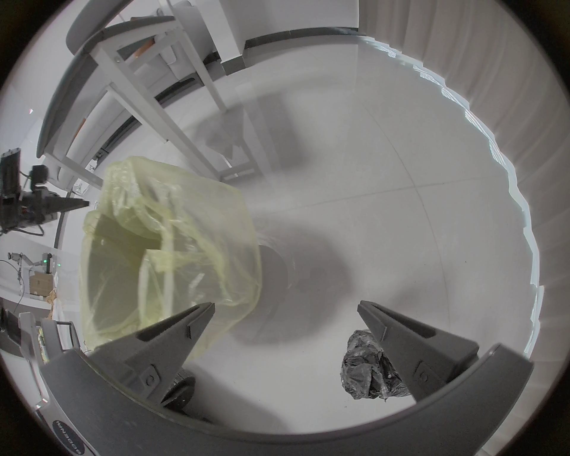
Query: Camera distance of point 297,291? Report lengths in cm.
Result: Roughly 29.4 cm from the viewpoint.
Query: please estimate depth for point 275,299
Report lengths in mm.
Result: It's roughly 296 mm from the lens.
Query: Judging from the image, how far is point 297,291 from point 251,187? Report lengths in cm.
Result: I'd say 27.0 cm.
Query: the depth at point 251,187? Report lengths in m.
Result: That's 0.383 m.
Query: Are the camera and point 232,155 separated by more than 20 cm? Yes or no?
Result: Yes.
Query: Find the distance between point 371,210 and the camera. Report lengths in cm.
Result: It's about 31.0 cm away.
